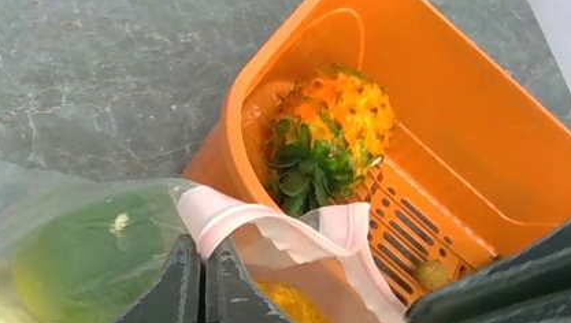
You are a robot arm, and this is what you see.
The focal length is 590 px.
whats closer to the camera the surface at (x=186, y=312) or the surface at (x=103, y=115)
The surface at (x=186, y=312).
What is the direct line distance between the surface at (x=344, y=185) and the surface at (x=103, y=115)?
21.2 centimeters.
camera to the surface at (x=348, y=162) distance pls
47.8 centimeters.
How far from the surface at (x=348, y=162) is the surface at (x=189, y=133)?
14.9 centimeters.
